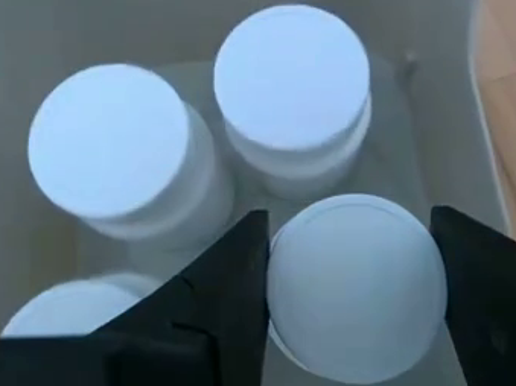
What is the lateral distance, with direction, from the gripper tips to the basket @ (457, 88)? [mm]
Answer: The left/right gap between the gripper fingers and the basket @ (457, 88) measures 33 millimeters to the right.
Is moving up or moving down in the wrist cam view what aims the gripper at the basket @ (457, 88)?
Answer: The gripper, to aim squarely at the basket @ (457, 88), must move in the image up.
the pill bottle @ (353, 291) less than 13 millimeters from the end effector fingertips
Return a boolean.
Answer: false
how much further forward from the jaw tips to the basket @ (457, 88)
[mm]
Answer: The basket @ (457, 88) lies ahead of the gripper tips, along the gripper axis, by 35 millimeters.
